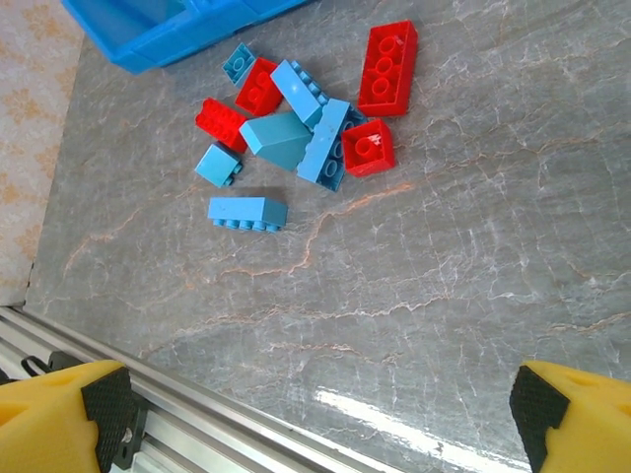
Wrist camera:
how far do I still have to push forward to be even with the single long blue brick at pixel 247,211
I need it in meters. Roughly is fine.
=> Approximately 0.22 meters.
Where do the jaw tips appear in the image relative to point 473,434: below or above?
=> Above.
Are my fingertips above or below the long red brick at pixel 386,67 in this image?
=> Below.
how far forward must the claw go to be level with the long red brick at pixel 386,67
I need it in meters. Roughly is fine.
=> Approximately 0.24 meters.
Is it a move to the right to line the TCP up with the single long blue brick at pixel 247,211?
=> No.
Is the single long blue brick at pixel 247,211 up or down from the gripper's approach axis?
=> Down.
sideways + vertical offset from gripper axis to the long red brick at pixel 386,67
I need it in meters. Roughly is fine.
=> Right 0.05 meters, up 0.06 meters.
